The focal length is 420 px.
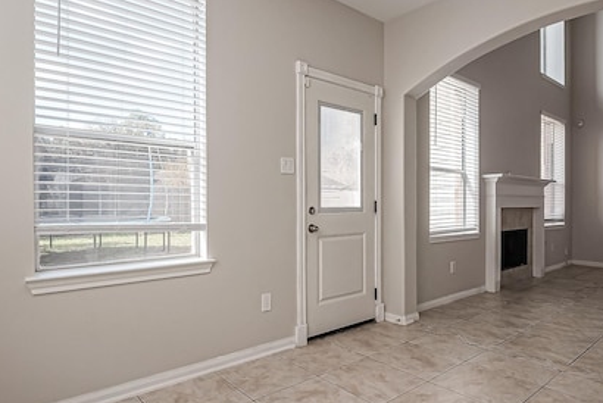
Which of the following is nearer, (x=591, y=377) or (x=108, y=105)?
(x=108, y=105)

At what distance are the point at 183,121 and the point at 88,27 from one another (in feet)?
2.46

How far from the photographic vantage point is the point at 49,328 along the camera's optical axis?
2.22 metres

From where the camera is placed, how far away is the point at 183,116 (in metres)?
2.69

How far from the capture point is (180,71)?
8.69 feet

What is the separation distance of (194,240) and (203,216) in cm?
17

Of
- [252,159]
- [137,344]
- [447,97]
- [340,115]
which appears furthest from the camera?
[447,97]

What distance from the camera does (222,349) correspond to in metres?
2.96

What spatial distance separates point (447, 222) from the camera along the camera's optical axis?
4802mm

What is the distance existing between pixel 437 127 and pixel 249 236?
260cm

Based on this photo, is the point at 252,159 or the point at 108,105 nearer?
the point at 108,105

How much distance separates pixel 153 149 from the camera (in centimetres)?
259

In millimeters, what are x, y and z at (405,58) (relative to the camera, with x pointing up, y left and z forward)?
(1331, -955, 3823)

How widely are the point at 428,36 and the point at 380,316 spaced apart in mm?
2587

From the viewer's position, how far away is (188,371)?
2771mm

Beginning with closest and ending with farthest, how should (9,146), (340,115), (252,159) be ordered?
(9,146), (252,159), (340,115)

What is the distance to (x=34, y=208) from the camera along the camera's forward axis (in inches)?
84.3

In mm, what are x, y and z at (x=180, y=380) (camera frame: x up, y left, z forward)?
(-1101, 758, 2722)

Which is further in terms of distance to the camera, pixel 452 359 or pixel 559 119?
pixel 559 119

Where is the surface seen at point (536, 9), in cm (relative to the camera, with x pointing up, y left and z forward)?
(136, -165, 291)

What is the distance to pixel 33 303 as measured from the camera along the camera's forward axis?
2.16 m

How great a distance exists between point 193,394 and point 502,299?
376 cm

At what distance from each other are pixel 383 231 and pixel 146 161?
7.64ft
